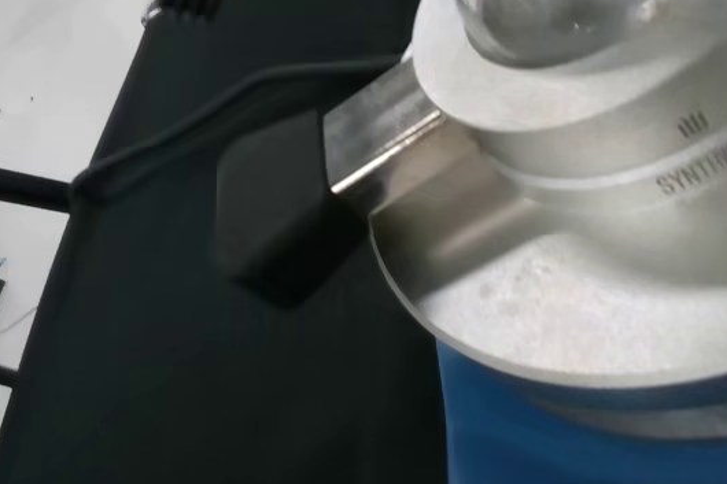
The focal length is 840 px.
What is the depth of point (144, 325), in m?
0.40
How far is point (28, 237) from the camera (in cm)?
240.8
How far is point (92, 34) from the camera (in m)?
3.04
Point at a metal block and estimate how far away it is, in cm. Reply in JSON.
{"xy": [598, 214], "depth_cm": 15.5}
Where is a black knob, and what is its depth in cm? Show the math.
Position in the image: (284, 206)
Edge pixels: (211, 243), (333, 195)
Apparent span = sqrt((333 - 211)**2 + (243 - 195)**2) = 131 px
Real span ~ 2.9 cm
Distance from the camera = focal length * real span / apparent span = 840 * 2.9 / 131 = 18.6 cm
